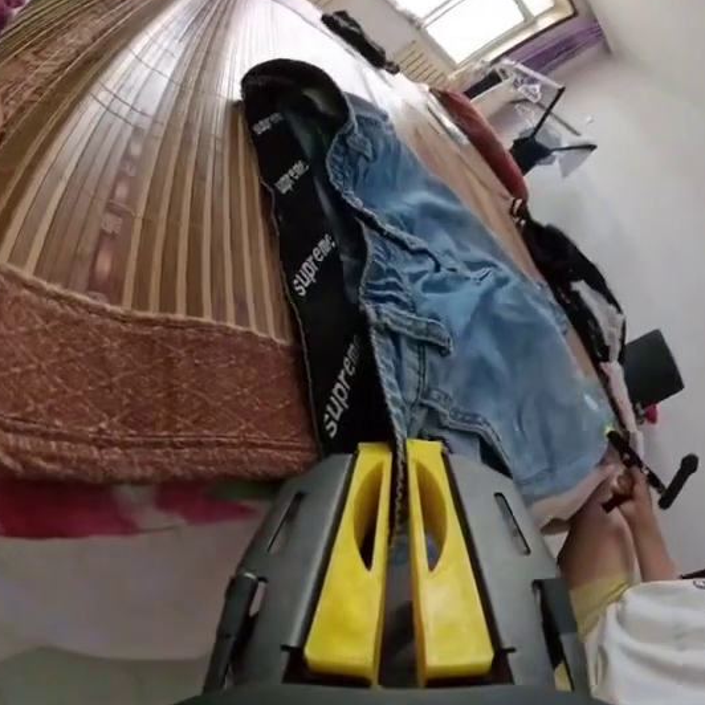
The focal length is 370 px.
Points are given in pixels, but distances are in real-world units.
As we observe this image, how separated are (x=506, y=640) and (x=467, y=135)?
2.095 meters

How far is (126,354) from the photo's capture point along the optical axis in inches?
4.98

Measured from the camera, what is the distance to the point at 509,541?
7.4cm

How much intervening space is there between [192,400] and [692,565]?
4.012 m

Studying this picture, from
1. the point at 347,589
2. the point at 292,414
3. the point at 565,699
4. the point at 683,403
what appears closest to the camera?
the point at 565,699

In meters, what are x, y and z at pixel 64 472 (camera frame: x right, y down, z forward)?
(-0.089, 0.030, 0.092)

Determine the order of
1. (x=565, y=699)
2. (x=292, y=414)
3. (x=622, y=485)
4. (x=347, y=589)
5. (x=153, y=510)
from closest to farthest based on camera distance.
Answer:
(x=565, y=699), (x=347, y=589), (x=153, y=510), (x=292, y=414), (x=622, y=485)

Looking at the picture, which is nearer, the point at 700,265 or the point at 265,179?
the point at 265,179

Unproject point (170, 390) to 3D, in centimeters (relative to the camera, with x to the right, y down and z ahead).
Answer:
(-6.8, 1.1, 13.1)

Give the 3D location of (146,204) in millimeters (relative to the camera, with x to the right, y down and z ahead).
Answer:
(-103, -78, 172)

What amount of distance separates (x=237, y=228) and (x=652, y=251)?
13.502ft

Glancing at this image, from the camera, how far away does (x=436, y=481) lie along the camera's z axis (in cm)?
9.8

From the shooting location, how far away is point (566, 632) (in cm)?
5.1

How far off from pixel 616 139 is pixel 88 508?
5.079 m

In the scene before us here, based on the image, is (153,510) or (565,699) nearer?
(565,699)

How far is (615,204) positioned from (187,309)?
174.44 inches

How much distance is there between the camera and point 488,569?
0.067 meters

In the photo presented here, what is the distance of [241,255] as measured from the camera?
0.200 meters

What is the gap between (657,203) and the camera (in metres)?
2.939

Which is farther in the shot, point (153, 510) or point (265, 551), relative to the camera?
point (153, 510)

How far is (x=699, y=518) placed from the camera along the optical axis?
215.1 cm

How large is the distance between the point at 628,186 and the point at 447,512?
180.43 inches

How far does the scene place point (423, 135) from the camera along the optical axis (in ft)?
3.226
